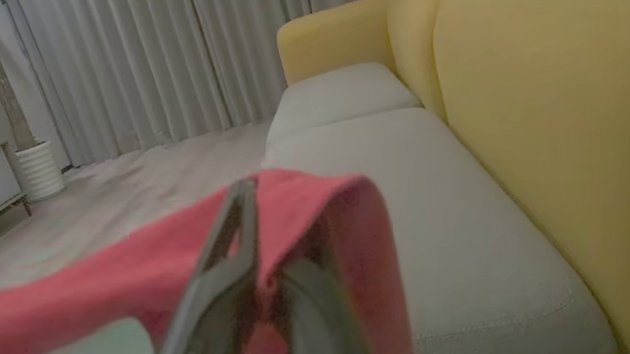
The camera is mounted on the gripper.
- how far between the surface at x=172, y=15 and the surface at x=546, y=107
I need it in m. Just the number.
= 3.44
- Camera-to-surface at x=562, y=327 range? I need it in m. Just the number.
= 0.64
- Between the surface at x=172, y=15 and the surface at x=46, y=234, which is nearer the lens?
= surface at x=46, y=234
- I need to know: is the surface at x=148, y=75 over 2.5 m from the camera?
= yes
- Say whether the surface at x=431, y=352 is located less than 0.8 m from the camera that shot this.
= yes
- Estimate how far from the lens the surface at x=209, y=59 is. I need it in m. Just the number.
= 3.76
